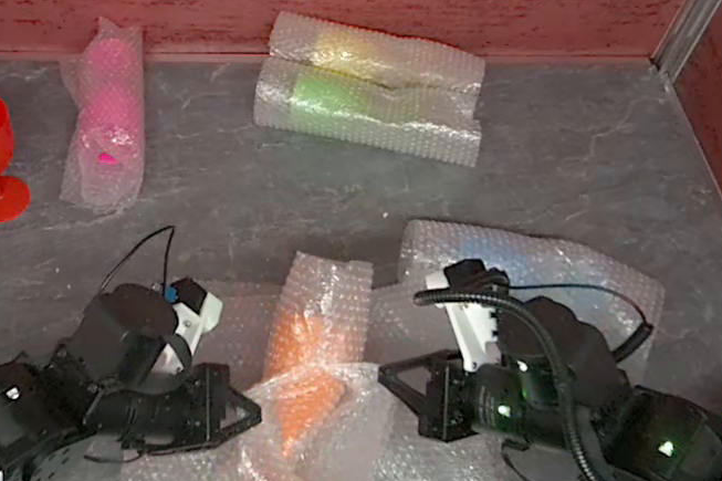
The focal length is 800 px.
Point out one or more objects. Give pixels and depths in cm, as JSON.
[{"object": "pink glass in bubble wrap", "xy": [105, 139], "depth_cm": 103.2}, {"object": "yellow glass in bubble wrap", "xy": [386, 59], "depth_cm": 112.7}]
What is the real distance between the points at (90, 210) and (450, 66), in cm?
52.4
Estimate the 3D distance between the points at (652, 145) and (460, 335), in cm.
63.5
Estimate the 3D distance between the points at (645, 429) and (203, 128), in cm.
71.3
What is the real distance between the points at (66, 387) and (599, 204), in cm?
77.8
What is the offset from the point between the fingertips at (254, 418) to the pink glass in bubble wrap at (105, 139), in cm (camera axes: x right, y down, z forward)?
-19.2, -25.9, 28.4
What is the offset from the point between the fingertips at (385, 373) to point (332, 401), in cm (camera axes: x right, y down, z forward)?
-4.9, 3.0, 0.7
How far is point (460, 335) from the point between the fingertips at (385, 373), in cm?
10.9
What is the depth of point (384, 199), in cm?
107.7
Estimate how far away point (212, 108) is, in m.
1.18
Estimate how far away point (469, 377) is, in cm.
66.8
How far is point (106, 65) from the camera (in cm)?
112.6
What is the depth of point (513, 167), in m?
1.11
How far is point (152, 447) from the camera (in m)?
0.69
